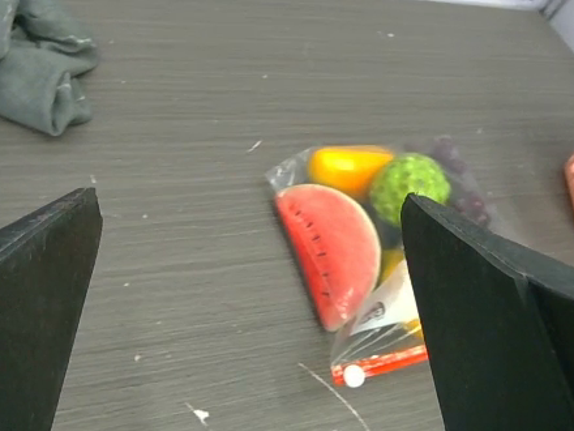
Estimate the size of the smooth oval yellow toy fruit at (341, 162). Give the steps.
Real size ≈ 6.6 cm
Opposite edges: (315, 152), (375, 175)
Size in pixels = √((375 − 315)² + (175 − 152)²) = 64 px
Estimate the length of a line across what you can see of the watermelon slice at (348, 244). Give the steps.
Real size ≈ 8.0 cm
Opposite edges: (299, 263), (376, 234)
Size in pixels = √((376 − 299)² + (263 − 234)²) = 82 px
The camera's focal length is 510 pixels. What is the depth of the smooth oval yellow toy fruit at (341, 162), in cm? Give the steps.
Depth = focal length × real size / size in pixels = 510 × 6.6 / 64 = 52.6 cm
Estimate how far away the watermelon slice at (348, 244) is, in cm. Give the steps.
Depth = focal length × real size / size in pixels = 510 × 8.0 / 82 = 49.8 cm
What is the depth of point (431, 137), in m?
0.688
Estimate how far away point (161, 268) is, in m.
0.478
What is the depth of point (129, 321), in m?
0.440
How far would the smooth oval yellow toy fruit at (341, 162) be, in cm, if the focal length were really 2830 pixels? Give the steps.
Depth = focal length × real size / size in pixels = 2830 × 6.6 / 64 = 291.8 cm
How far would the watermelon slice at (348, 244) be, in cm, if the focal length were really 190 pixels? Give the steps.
Depth = focal length × real size / size in pixels = 190 × 8.0 / 82 = 18.5 cm
